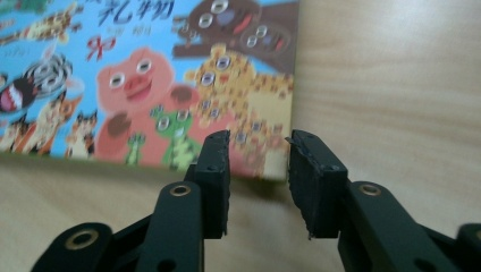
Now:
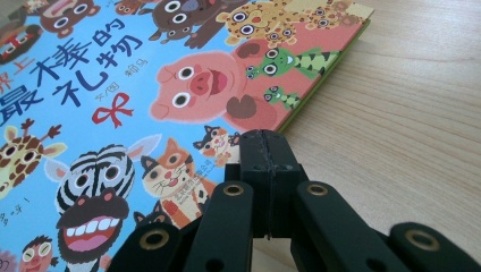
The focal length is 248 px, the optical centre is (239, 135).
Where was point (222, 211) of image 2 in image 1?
on the gripper
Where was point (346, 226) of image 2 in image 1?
on the gripper
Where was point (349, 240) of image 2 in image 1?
on the gripper
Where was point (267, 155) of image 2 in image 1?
on the gripper
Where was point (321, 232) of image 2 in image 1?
on the gripper
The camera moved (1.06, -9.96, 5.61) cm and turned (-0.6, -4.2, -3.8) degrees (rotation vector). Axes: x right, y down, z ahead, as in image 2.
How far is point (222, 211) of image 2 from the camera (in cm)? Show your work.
Same point in image 1: it moves with the camera, so can't triangulate
Estimated depth ≈ 6.1 cm
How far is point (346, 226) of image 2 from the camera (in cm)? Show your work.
Same point in image 1: it moves with the camera, so can't triangulate
Estimated depth ≈ 5.6 cm
